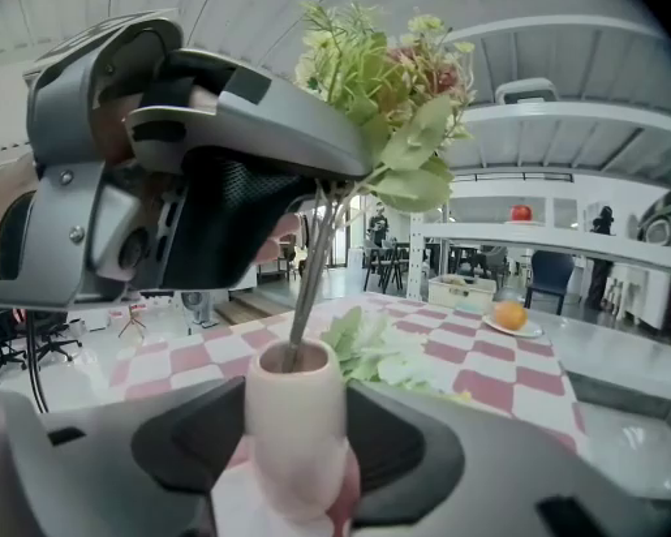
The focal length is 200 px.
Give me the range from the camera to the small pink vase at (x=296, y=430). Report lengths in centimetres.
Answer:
6.0 centimetres.
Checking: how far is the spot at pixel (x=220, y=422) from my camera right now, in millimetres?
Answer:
51 millimetres.
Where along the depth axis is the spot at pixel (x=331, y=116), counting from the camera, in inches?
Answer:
3.8 inches.
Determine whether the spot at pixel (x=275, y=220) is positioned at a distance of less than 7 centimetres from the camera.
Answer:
No.
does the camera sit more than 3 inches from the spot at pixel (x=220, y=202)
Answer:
Yes.
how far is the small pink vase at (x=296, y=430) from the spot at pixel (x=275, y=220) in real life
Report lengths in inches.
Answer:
4.3 inches.
